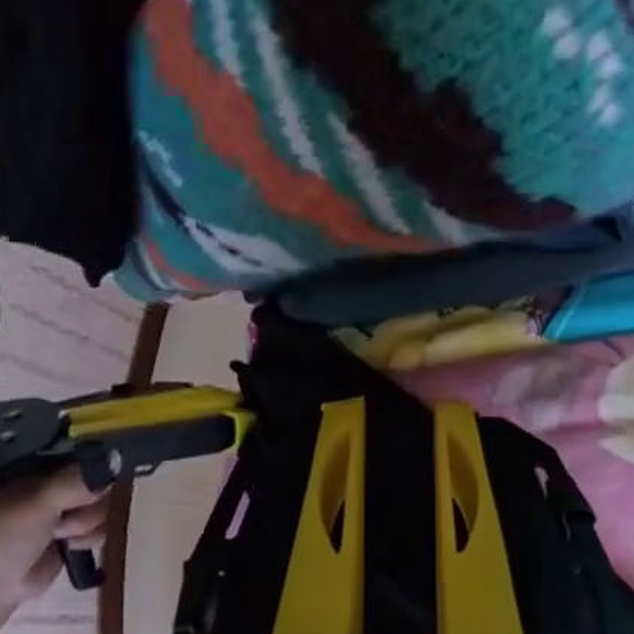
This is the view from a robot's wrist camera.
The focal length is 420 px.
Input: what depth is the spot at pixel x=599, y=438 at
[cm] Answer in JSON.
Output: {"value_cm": 16.6}
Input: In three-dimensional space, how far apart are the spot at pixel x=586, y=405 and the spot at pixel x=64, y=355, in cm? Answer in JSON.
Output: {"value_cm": 150.0}
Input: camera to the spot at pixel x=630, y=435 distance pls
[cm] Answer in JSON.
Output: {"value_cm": 15.9}
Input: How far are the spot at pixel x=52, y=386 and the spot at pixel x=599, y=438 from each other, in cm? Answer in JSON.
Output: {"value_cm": 148.2}
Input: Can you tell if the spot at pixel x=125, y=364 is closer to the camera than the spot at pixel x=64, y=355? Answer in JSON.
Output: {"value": false}
